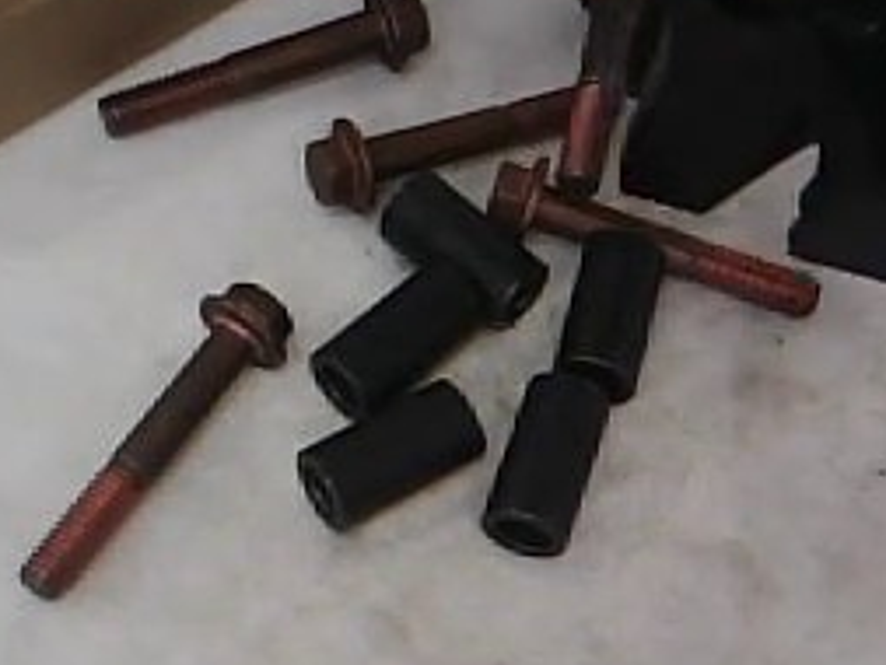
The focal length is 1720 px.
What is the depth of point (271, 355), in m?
0.34
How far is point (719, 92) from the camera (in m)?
0.32
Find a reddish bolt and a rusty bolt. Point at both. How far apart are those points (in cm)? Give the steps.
Reddish bolt: pixel (523, 204), depth ≈ 36.3 cm
Rusty bolt: pixel (344, 169), depth ≈ 35.7 cm
Gap in the image plane ≈ 3.8 cm
Depth gap = 36.3 - 35.7 = 0.6 cm
Total distance = √(gap in the image plane² + depth gap²) = √(3.8² + 0.6²) = 3.8 cm
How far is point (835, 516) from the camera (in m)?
0.35
